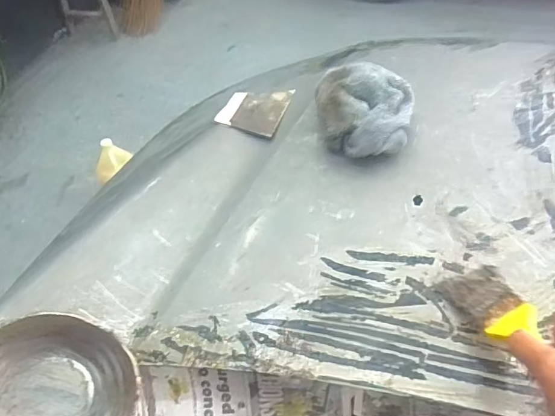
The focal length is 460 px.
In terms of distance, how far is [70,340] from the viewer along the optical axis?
1.068 ft

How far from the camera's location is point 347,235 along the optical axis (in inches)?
21.59

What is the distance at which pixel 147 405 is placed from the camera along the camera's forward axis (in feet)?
1.66

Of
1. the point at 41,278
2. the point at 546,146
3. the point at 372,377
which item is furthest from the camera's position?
the point at 546,146

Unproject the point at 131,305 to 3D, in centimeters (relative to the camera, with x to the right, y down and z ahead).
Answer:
(-16.5, 11.1, 52.2)

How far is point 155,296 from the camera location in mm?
531

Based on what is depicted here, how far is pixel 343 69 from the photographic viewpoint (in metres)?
0.66

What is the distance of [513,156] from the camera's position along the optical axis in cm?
60.6

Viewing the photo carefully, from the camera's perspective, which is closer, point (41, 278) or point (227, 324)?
point (227, 324)

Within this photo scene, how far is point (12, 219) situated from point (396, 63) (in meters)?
1.74

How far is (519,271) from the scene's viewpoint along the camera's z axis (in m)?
0.49

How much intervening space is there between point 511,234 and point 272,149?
0.34 metres

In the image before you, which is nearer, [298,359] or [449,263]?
[298,359]

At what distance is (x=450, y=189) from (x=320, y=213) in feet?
0.55

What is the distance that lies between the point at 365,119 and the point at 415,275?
216mm

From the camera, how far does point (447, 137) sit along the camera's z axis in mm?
644

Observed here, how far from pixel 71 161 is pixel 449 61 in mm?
1779

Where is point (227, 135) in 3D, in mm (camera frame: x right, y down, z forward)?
(-77, -112, 715)

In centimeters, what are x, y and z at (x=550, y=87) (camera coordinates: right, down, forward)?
(41.3, -18.2, 69.7)

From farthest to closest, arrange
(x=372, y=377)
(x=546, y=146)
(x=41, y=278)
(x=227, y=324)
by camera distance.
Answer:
(x=546, y=146)
(x=41, y=278)
(x=227, y=324)
(x=372, y=377)

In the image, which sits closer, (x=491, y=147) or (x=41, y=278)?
(x=41, y=278)

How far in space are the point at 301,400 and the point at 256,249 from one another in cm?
17.5

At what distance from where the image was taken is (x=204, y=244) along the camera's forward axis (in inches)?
22.54
